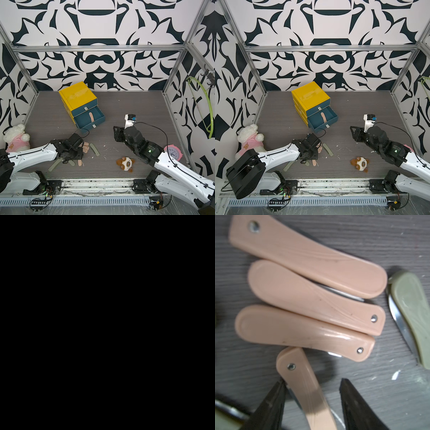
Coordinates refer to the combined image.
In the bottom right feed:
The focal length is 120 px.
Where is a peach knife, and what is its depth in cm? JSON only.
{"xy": [297, 369], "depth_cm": 8.3}
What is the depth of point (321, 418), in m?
0.096
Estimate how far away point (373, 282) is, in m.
0.080
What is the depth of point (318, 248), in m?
0.070
